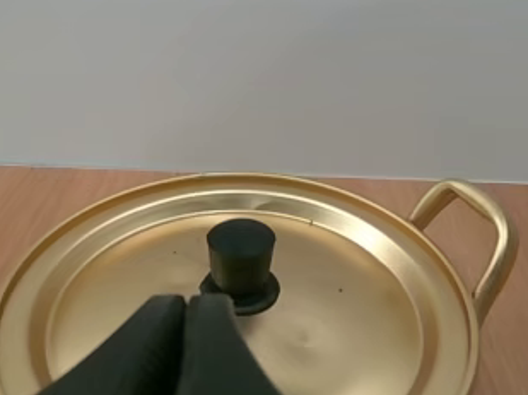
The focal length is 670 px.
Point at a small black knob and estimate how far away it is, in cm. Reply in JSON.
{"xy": [240, 241], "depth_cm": 22.1}
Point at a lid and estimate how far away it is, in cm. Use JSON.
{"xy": [364, 334], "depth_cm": 22.2}
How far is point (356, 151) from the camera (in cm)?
43.8
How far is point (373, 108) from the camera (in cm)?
42.2
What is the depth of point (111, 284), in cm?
25.2
